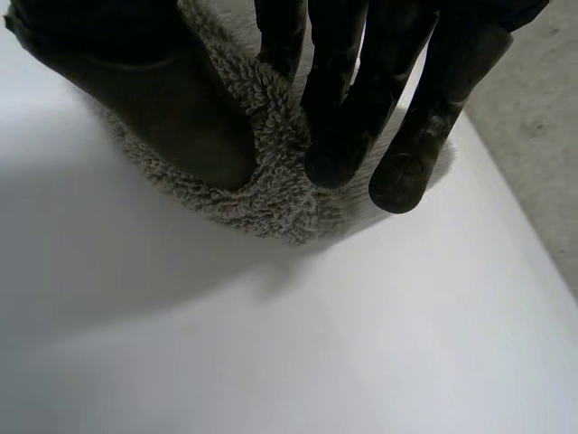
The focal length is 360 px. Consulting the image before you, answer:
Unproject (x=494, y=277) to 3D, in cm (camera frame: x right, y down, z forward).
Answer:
(24.4, 7.4, 41.3)

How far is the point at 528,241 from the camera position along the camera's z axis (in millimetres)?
523

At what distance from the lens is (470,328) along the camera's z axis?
1.129ft

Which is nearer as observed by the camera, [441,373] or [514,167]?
[441,373]

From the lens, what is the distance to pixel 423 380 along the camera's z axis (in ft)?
0.922

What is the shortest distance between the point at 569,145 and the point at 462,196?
225 mm

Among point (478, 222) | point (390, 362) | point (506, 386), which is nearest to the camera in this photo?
point (390, 362)

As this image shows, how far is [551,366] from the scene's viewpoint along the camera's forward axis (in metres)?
0.407

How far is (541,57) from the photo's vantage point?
527mm

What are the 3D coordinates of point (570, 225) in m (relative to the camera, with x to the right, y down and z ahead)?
(0.431, 0.017, 0.533)

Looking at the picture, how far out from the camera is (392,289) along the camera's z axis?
0.301m

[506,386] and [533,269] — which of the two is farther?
[533,269]

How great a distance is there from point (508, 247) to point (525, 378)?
17.1cm

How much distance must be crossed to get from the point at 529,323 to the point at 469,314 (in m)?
0.132

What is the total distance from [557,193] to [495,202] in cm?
12.1

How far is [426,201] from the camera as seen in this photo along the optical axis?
0.390m

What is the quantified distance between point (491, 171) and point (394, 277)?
0.346m

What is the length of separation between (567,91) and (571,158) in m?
0.097

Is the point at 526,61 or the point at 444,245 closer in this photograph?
the point at 444,245

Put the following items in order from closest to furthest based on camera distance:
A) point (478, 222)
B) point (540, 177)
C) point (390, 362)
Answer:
point (390, 362) → point (478, 222) → point (540, 177)

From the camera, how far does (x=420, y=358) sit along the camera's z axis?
0.947ft

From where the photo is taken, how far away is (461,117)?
558mm

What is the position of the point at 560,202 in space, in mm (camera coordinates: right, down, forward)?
(419, -18, 537)
